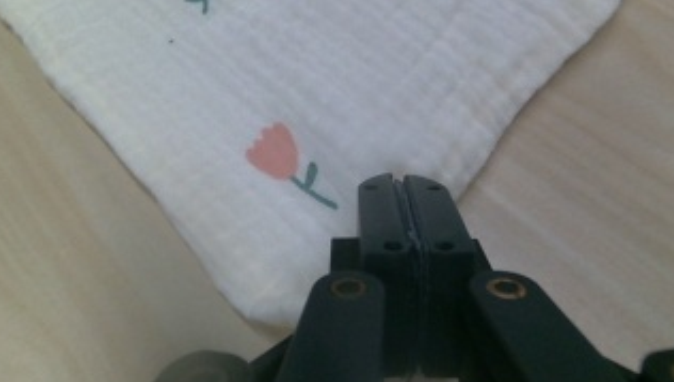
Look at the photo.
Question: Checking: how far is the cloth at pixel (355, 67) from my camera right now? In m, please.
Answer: 0.135

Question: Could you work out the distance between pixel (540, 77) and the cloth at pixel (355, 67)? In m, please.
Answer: 0.052

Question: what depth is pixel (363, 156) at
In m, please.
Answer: 0.112

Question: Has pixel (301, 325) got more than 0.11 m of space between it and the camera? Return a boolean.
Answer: false

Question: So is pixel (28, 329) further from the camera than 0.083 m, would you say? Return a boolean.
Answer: true

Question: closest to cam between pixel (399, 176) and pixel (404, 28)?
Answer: pixel (399, 176)

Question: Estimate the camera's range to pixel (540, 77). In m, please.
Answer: 0.125

